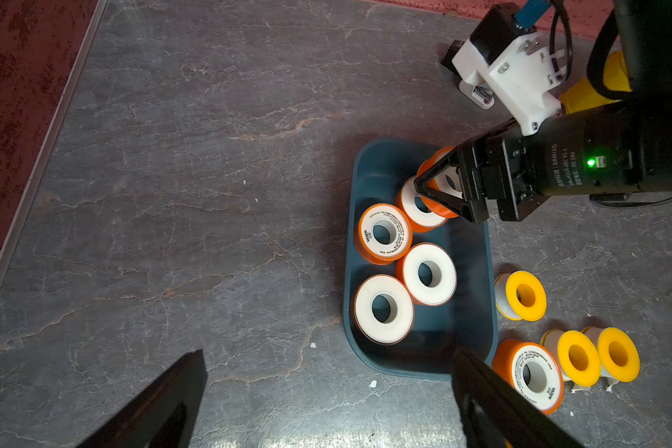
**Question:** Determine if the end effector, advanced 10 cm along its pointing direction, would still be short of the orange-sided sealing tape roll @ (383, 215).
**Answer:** Yes.

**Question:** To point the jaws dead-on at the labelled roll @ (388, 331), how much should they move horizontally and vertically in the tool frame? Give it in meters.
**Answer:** 0.069 m to the right; 0.145 m down.

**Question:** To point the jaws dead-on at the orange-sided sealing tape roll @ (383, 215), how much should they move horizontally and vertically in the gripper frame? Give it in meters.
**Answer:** 0.074 m to the right; 0.059 m down.

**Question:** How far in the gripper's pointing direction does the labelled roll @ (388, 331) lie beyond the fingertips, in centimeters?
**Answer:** 13.8 cm.

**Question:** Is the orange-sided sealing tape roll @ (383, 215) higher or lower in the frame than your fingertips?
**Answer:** Higher.

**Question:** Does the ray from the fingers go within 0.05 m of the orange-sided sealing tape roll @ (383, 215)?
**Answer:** No.

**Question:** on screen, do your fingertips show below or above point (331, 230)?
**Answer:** Below.

